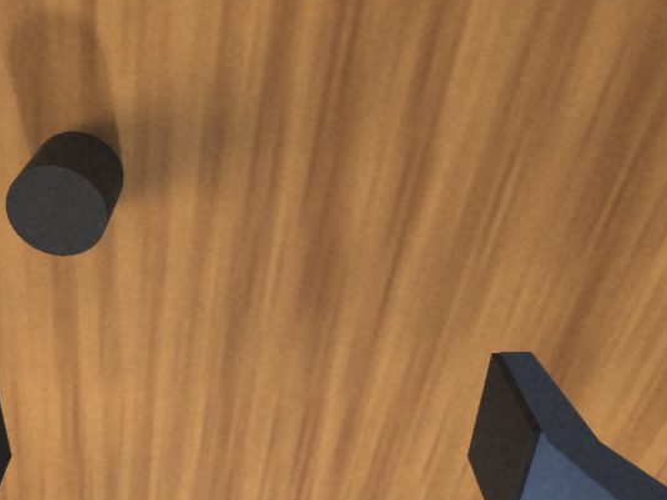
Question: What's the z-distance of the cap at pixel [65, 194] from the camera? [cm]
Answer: around 12.4cm

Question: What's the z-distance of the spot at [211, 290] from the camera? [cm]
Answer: around 16.1cm

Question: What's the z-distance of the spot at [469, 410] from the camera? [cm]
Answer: around 18.7cm

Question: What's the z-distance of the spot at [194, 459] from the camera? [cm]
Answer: around 18.7cm

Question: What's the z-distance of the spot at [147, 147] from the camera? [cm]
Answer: around 14.2cm

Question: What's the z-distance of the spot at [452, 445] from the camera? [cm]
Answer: around 19.3cm

